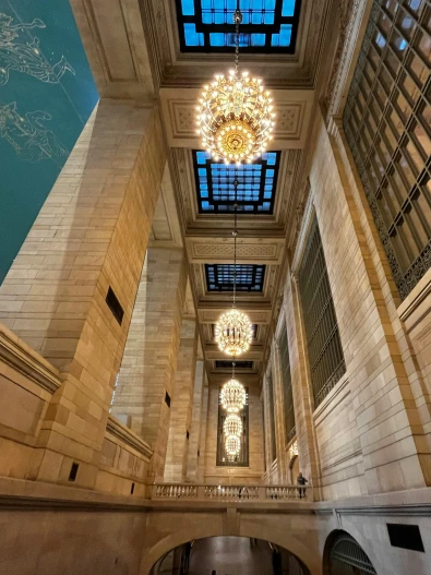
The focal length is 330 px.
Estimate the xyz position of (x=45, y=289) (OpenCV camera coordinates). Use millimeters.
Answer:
(-2712, 20, 5532)

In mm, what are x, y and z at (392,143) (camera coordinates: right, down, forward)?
(2958, -2409, 5233)

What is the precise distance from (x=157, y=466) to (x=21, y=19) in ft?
41.8

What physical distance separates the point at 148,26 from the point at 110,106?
6.50 feet

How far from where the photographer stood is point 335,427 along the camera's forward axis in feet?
25.6

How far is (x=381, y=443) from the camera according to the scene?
4.95 metres

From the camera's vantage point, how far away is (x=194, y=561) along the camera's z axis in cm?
1504

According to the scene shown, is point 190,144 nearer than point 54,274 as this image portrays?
No

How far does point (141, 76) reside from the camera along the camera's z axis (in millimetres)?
8135

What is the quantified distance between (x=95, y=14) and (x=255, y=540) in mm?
24994

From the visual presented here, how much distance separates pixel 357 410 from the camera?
19.9 feet

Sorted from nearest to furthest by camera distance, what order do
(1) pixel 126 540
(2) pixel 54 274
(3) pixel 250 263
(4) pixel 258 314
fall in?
(2) pixel 54 274, (1) pixel 126 540, (3) pixel 250 263, (4) pixel 258 314

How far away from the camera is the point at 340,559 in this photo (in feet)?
22.8

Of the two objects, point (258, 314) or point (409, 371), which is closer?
point (409, 371)

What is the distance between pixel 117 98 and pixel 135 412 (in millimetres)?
8364

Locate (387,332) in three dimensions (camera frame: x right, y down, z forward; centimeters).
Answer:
(261, 67, 484)

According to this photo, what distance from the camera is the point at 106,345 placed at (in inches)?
236

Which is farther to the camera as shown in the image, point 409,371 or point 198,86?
point 198,86

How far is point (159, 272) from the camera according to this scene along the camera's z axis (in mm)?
12364

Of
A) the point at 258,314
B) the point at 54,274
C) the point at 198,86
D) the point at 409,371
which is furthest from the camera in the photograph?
the point at 258,314

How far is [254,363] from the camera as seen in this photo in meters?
23.5

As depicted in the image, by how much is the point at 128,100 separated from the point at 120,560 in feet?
33.0

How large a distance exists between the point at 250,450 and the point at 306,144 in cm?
1959
